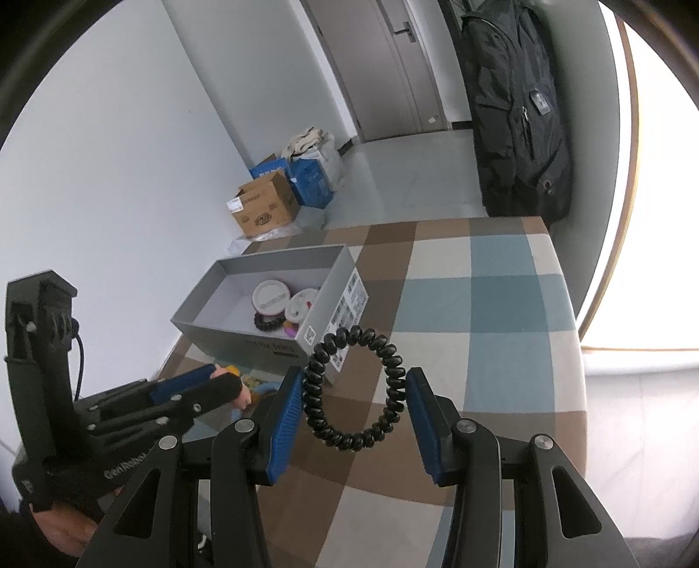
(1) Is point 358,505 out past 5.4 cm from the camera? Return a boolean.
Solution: true
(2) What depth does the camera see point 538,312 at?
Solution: Looks like 17.8 cm.
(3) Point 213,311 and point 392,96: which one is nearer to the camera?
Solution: Point 213,311 is closest.
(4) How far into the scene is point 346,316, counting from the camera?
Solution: About 21.7 cm from the camera.
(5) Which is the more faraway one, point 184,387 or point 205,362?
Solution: Point 205,362, it's more distant.
